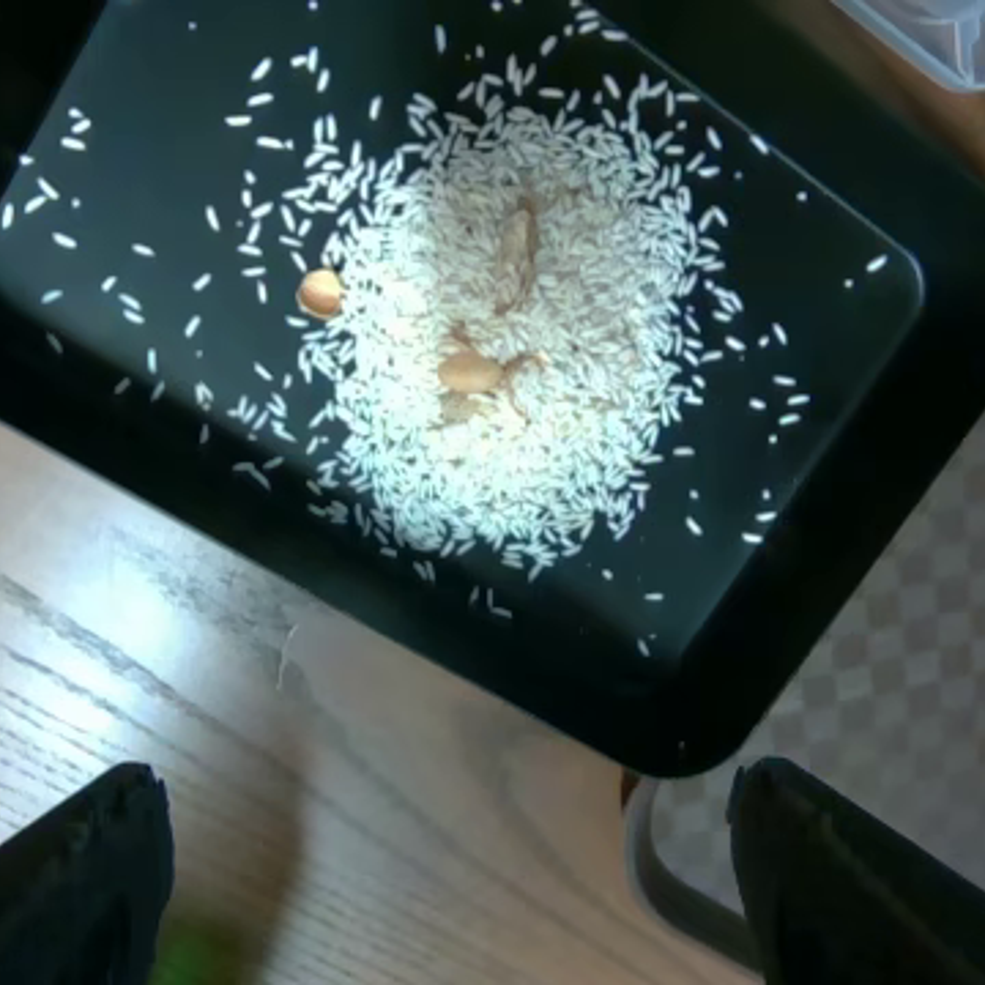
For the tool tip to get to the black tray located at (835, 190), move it twelve centimetres to the right, four centimetres up and twenty-one centimetres forward.
